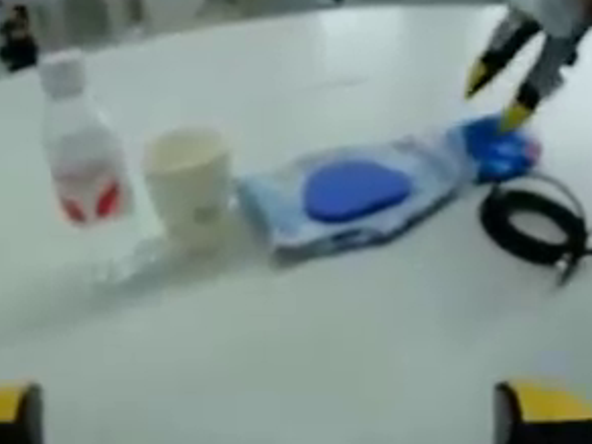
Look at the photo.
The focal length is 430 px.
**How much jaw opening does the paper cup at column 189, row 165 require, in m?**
0.062 m

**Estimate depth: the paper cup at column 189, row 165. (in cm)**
30.4 cm

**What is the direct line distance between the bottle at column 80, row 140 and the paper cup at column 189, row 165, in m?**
0.080 m

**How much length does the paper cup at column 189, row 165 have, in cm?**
10.1 cm

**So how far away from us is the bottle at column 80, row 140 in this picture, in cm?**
26.3 cm

